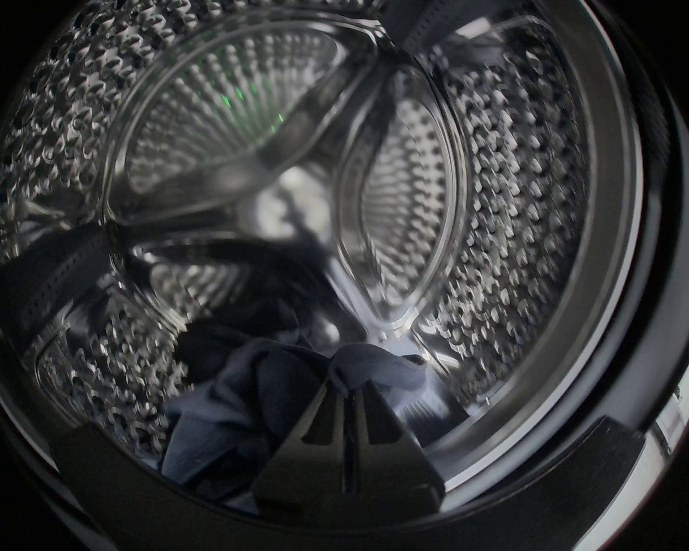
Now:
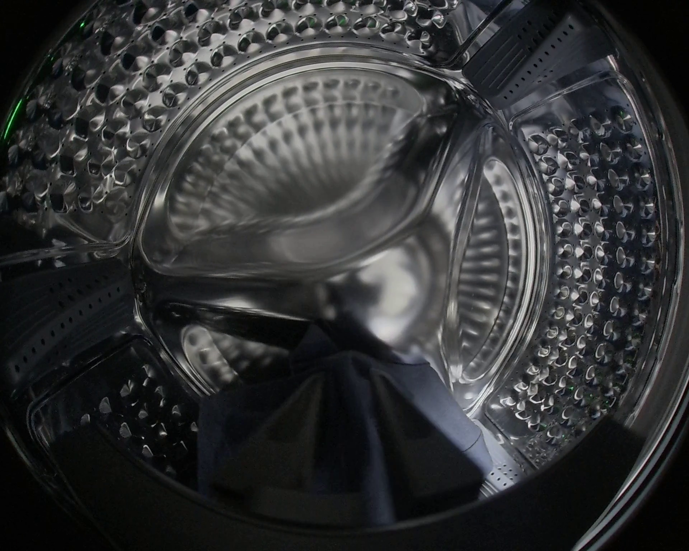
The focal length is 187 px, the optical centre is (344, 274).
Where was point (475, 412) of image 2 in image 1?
[404, 332]
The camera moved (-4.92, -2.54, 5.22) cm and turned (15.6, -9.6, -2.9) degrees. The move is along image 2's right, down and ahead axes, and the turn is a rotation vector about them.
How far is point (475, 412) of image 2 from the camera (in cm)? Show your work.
Same point in image 1: (404, 332)
Lens distortion: too large to triangulate
Depth ≈ 20.1 cm
